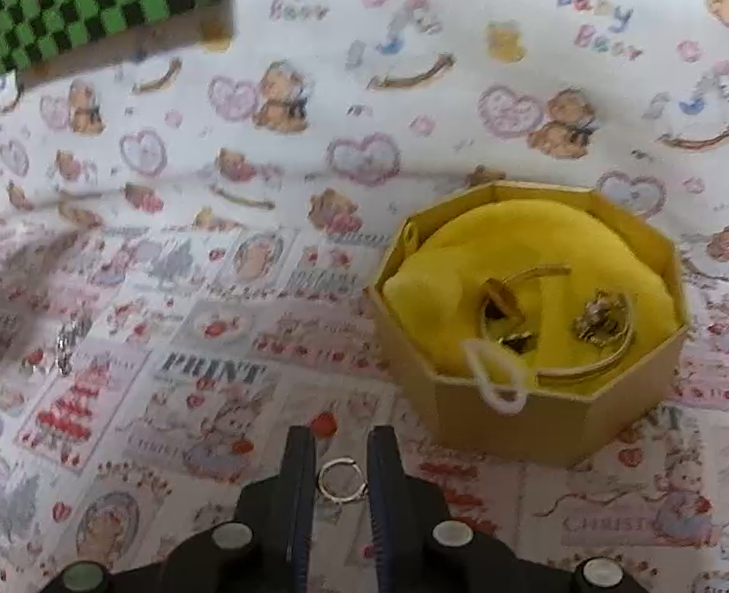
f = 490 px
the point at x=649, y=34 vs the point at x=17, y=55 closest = The point at x=649, y=34
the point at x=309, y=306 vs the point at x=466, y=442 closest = The point at x=466, y=442
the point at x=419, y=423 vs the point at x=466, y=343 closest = The point at x=466, y=343
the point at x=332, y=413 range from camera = 0.186 m
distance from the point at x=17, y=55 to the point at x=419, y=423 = 0.285 m
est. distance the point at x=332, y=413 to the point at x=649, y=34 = 0.197 m
